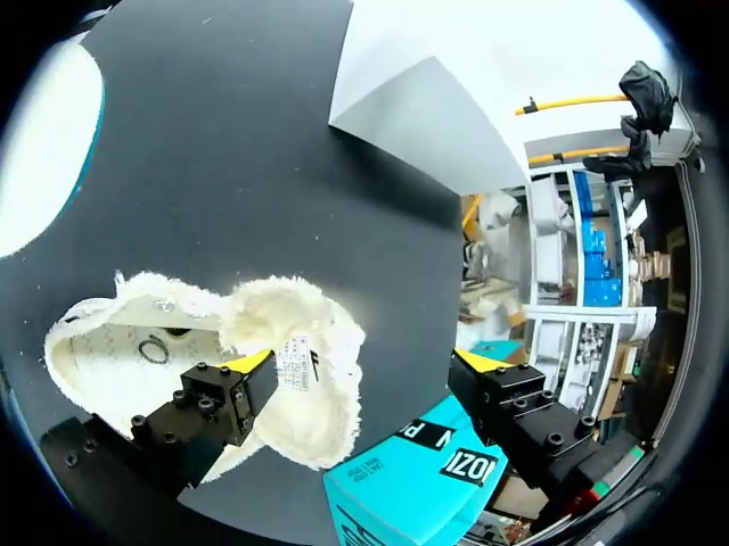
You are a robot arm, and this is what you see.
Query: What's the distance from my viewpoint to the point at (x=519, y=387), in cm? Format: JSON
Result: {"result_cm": 6.3}
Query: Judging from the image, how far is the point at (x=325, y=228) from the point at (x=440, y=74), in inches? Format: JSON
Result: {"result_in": 7.1}
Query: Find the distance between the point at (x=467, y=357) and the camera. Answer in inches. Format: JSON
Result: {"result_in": 3.8}
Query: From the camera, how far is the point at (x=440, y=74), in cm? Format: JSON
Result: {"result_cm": 14.2}
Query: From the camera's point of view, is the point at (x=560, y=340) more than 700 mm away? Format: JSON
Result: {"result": true}
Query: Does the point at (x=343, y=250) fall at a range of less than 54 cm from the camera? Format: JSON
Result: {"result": true}
